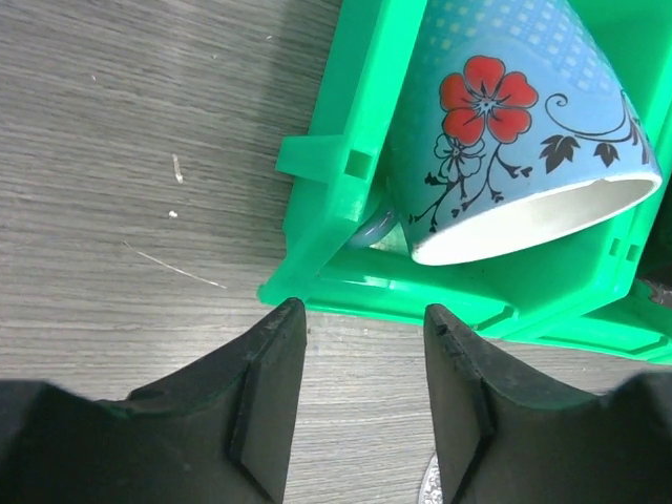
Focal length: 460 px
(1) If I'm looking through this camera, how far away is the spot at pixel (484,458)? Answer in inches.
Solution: It's roughly 2.7 inches from the lens.
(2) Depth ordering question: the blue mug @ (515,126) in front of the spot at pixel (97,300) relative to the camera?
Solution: Yes.
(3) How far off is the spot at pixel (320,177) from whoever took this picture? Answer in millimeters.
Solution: Estimated at 134 millimeters.
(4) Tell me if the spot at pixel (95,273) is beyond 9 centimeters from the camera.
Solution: Yes.
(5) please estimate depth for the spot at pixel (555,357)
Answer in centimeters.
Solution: Estimated at 27.8 centimeters.
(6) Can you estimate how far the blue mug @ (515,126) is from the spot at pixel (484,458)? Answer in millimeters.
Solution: ~85 millimeters
